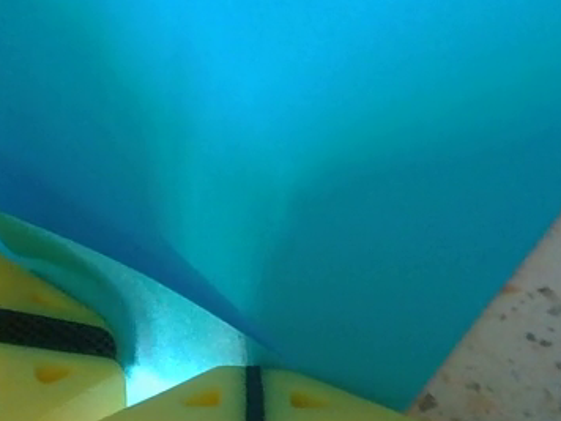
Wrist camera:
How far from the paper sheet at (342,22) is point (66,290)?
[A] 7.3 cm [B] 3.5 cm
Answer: A
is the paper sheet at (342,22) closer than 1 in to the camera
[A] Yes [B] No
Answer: B
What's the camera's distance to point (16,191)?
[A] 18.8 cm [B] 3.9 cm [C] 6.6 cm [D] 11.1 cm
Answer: D
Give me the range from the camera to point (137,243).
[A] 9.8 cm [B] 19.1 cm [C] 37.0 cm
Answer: A
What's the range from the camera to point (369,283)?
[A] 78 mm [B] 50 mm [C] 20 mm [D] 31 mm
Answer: A
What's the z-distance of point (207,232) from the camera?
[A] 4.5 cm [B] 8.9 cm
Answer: B
